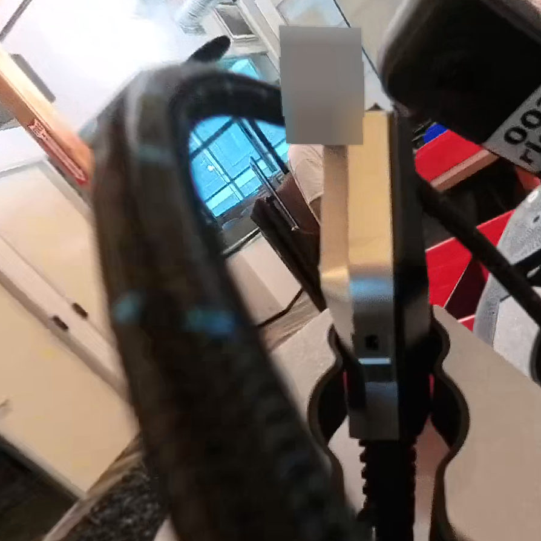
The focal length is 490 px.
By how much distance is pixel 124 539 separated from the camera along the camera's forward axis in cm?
7.0

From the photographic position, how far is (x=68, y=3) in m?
4.978

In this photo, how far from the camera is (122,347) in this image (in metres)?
0.056

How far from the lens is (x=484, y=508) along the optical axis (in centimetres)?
6.3

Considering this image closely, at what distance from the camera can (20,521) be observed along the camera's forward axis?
12.088 feet

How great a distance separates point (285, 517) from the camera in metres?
0.049

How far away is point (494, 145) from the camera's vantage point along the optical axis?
186mm

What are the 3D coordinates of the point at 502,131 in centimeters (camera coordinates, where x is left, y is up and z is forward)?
(-8.8, 5.2, 18.0)

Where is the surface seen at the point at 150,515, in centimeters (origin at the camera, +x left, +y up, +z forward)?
(1.7, -3.7, 7.3)

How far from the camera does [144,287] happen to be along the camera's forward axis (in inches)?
2.25

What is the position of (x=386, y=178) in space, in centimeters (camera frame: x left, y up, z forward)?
(-2.1, 1.6, 8.7)

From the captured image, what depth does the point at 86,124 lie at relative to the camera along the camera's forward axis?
546.9cm
